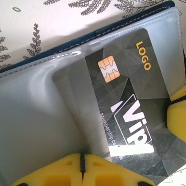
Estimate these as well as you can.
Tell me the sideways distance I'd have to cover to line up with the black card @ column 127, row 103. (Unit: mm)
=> right by 23
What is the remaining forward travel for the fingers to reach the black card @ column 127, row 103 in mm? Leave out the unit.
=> 11
